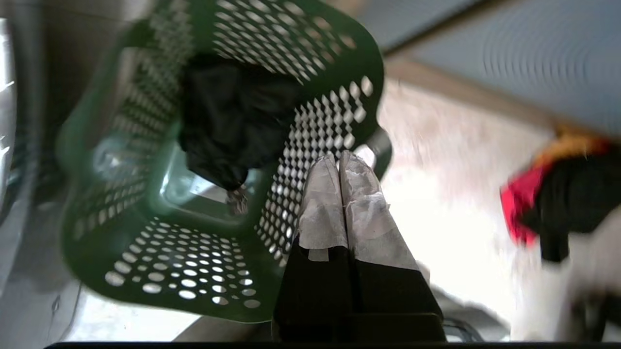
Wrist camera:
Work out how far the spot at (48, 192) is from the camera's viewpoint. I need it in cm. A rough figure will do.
30 cm, roughly.
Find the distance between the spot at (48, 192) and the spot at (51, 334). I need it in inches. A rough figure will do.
Close to 7 in.
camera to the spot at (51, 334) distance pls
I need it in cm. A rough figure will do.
The depth is 37 cm.
